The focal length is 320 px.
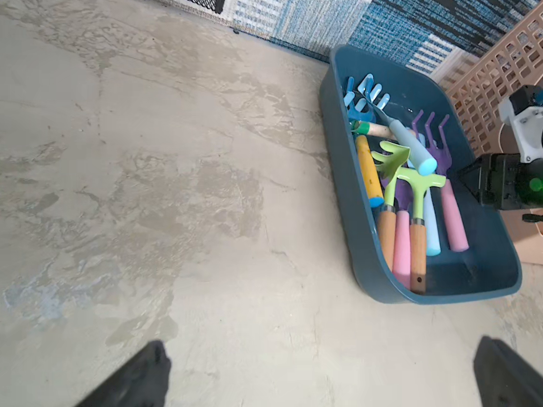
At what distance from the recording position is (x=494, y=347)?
3.21 inches

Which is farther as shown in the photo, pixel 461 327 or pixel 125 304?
pixel 461 327

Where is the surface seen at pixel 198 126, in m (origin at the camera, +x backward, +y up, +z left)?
(-0.380, 0.085, 0.080)

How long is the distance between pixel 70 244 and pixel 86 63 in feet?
0.607

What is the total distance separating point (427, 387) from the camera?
1.097ft

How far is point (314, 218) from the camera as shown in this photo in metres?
0.380

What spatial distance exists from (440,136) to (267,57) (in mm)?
334

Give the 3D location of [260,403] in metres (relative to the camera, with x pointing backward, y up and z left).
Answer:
(-0.281, -0.154, 0.006)

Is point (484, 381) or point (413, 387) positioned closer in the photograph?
point (484, 381)

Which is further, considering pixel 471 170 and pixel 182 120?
pixel 471 170

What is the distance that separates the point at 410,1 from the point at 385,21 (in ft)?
0.156

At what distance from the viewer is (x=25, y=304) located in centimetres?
26.6

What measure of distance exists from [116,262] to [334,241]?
218 millimetres

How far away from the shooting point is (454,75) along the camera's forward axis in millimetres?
580

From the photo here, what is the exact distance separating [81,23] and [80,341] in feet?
1.027

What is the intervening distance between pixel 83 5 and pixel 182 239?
11.44 inches

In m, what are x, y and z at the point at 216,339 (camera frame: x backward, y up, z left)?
(-0.291, -0.107, 0.043)

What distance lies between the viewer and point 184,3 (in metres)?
0.447

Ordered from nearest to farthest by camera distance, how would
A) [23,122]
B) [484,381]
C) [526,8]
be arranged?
[484,381] < [23,122] < [526,8]

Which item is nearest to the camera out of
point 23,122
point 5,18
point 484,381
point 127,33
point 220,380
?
point 484,381

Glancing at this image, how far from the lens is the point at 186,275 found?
307 millimetres

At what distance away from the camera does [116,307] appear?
280 millimetres

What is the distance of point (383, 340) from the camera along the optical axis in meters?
0.342
